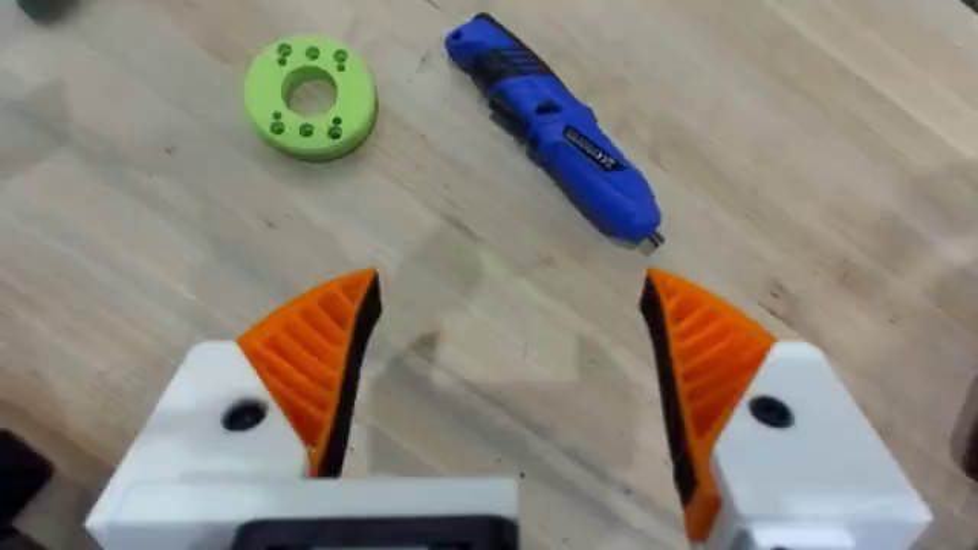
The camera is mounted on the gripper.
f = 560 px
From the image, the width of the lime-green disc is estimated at 8.9 centimeters.
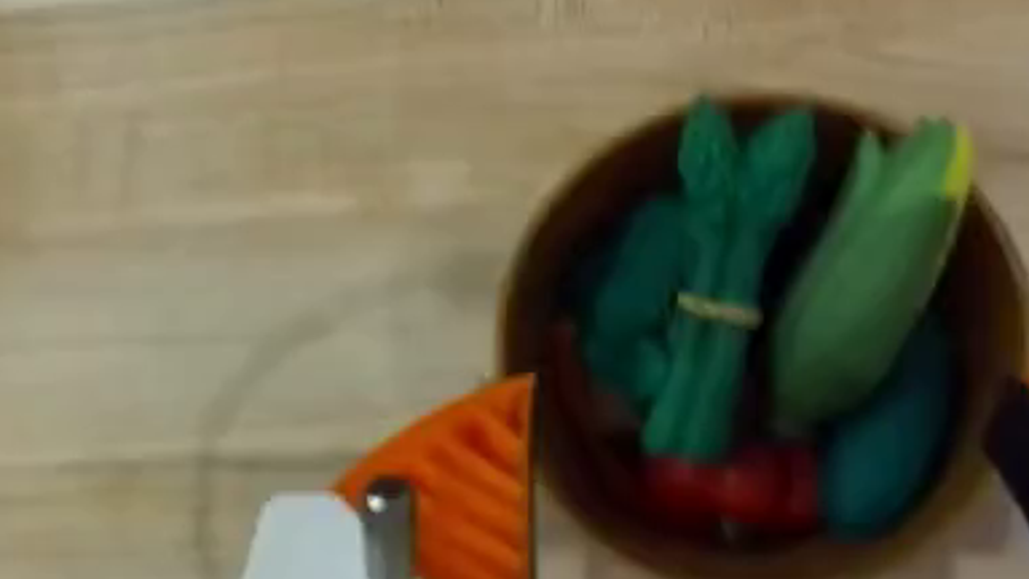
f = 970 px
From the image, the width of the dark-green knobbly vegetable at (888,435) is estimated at 2.9 centimeters.
